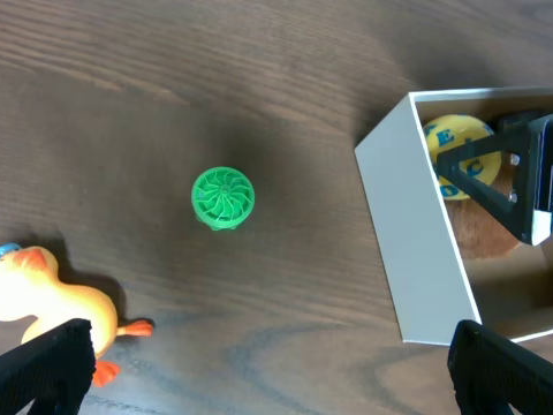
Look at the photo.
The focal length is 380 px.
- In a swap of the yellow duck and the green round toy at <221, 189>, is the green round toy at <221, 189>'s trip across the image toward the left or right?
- left
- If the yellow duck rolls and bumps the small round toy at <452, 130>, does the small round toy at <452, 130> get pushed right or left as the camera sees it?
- right
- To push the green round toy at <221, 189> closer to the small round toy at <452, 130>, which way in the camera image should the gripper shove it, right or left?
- right
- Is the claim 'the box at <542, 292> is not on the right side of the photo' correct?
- no
